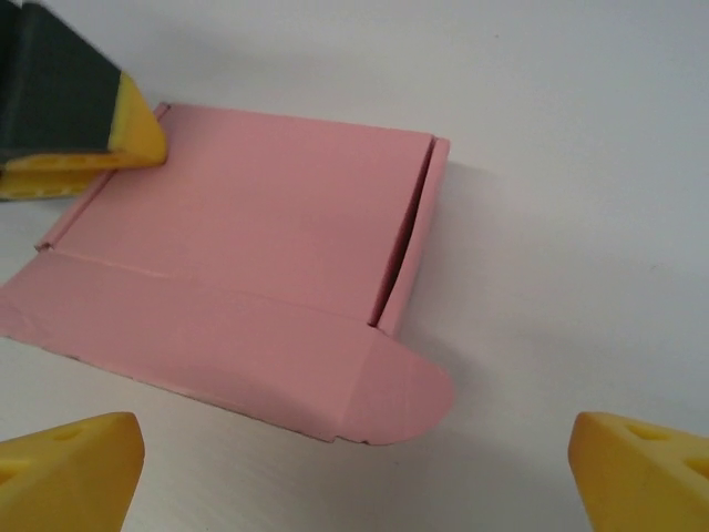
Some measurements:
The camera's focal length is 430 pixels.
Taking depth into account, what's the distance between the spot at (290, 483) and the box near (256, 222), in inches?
4.0 in

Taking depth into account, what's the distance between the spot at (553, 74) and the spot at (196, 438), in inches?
11.4 in

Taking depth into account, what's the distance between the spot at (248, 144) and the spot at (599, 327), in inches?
6.9 in

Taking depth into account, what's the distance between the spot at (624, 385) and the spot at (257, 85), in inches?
11.0 in

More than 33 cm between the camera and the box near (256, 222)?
no

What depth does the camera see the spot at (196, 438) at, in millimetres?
170 mm

